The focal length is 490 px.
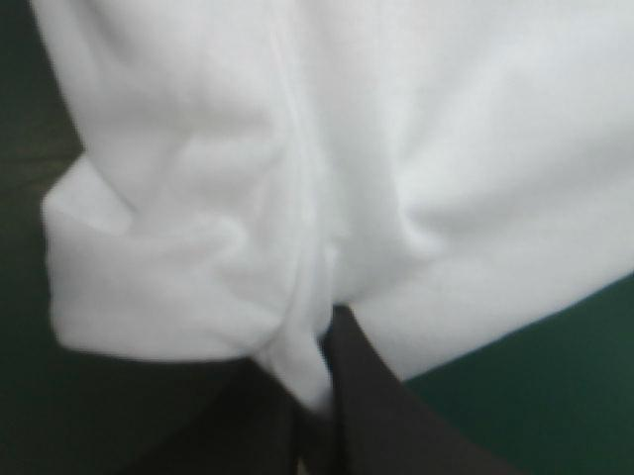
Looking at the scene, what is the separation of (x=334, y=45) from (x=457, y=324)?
0.07 meters

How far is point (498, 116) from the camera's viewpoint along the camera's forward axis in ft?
0.37

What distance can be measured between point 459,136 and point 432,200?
1.6 centimetres

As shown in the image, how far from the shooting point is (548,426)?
0.440 ft

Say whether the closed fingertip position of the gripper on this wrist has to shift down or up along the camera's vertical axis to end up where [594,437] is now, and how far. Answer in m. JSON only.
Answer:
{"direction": "down", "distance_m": 0.031}

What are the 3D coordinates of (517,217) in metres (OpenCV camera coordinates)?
(0.049, 0.001, 0.119)

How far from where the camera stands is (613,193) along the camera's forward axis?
12.3 centimetres

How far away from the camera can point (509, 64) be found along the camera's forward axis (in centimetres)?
11.3

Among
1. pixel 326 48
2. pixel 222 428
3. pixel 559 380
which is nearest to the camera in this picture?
pixel 222 428

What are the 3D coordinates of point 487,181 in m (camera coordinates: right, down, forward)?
(0.040, -0.007, 0.113)

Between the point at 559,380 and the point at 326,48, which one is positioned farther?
the point at 559,380

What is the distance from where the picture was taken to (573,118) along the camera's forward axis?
11.6cm

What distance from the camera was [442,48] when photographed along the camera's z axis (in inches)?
4.27

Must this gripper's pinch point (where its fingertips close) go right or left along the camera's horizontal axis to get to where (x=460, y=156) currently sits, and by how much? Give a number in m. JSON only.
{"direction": "right", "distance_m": 0.032}

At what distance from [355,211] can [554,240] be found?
0.175 feet

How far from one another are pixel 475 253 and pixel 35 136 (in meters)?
0.10

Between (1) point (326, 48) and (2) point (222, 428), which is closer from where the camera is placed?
(2) point (222, 428)

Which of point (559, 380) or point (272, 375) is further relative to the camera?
point (559, 380)

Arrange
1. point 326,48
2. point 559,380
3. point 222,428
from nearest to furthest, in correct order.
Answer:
point 222,428, point 326,48, point 559,380

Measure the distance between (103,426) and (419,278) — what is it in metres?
0.08

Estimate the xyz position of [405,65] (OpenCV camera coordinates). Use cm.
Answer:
(2.0, -3.2, 10.7)

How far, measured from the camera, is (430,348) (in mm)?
120

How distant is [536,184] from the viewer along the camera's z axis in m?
0.12

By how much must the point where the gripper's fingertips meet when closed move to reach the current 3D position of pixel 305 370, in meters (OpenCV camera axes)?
(-0.003, -0.003, -0.032)

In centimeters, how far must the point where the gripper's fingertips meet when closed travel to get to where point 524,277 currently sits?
5.3

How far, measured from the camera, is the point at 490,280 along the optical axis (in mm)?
119
